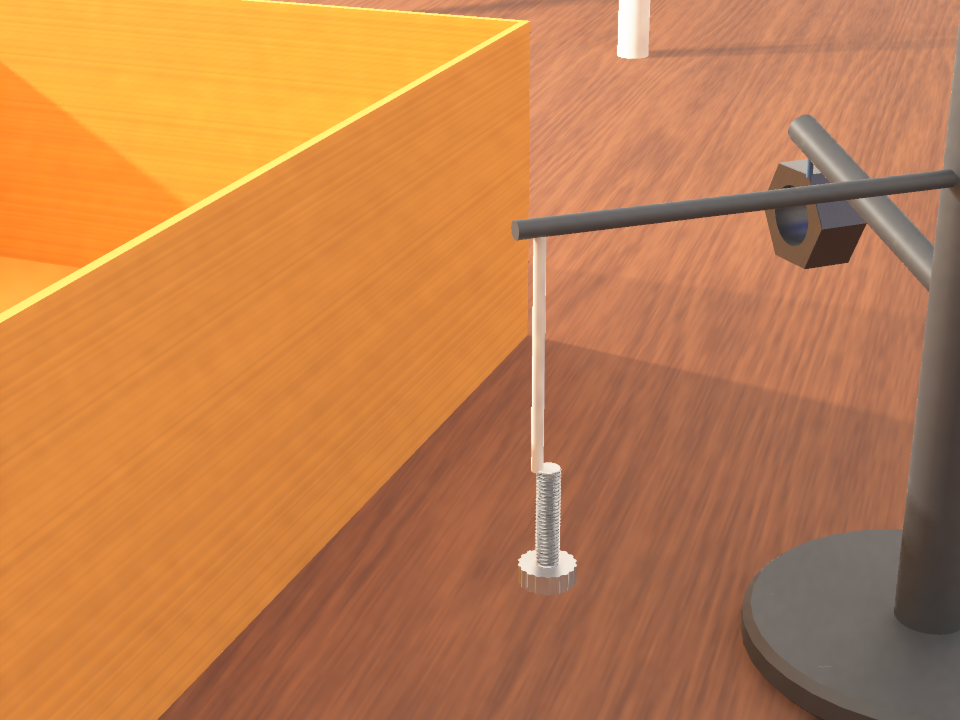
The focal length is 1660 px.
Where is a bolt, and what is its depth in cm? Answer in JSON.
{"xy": [547, 557], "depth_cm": 53.3}
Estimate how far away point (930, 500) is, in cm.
58.2
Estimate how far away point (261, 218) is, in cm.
59.7
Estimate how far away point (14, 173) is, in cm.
98.2
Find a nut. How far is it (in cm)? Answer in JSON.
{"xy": [812, 224], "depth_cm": 64.8}
